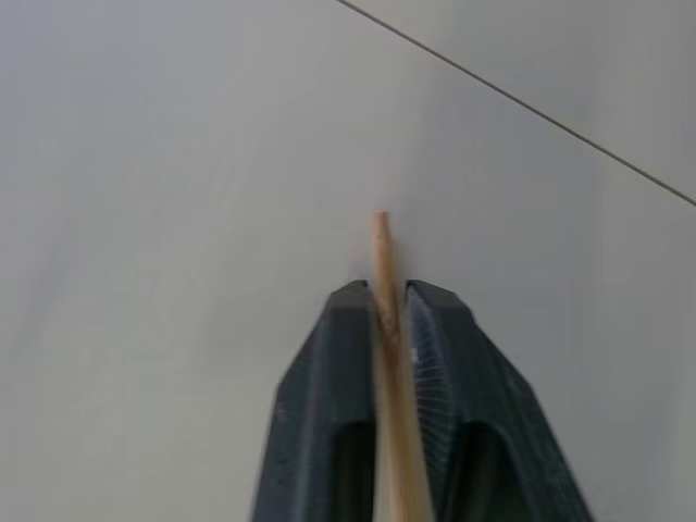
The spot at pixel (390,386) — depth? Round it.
Somewhere near 10 cm.
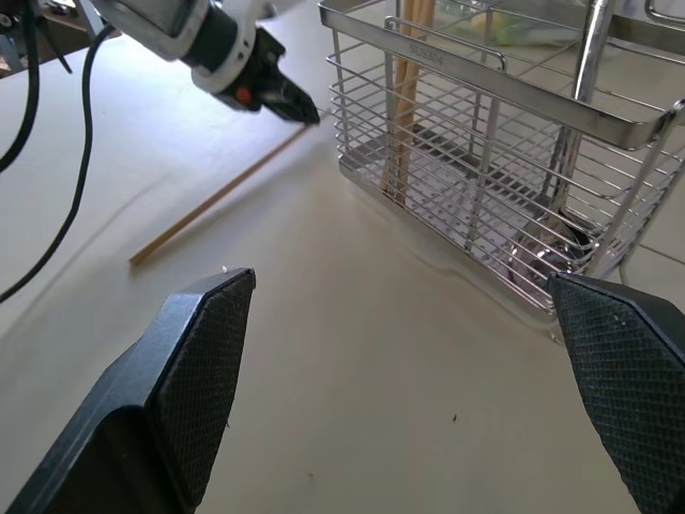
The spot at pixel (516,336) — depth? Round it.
Somewhere near 25 cm.
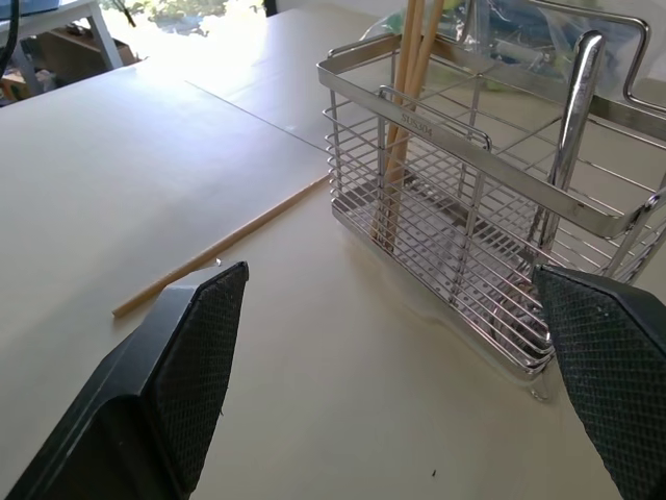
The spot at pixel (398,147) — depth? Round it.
Somewhere near 30 cm.
